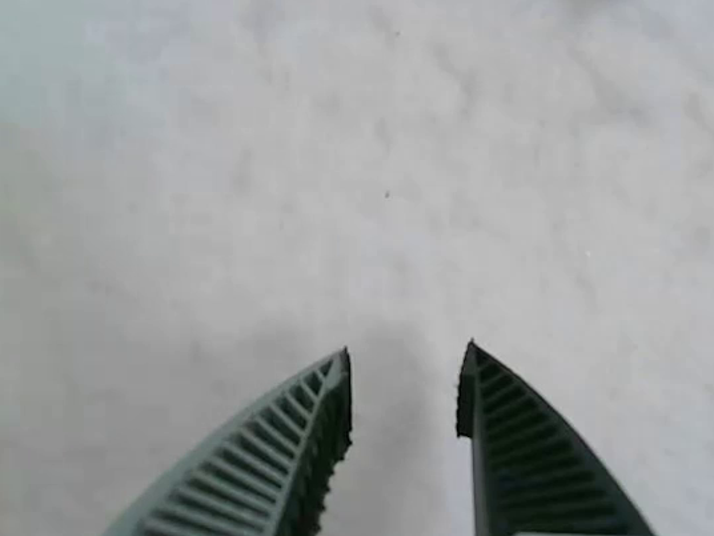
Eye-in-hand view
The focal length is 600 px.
From the camera's point of view, is the point at (574, 503) more than 14 cm away? Answer: No.
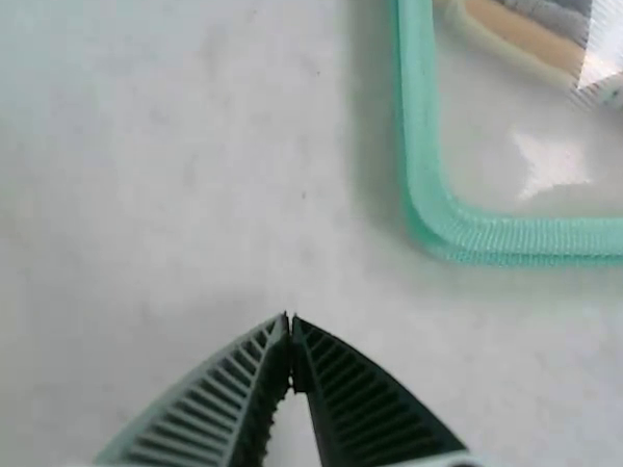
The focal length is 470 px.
From the camera's point of view, is the point at (341, 426) more than 20 cm away? Answer: No.
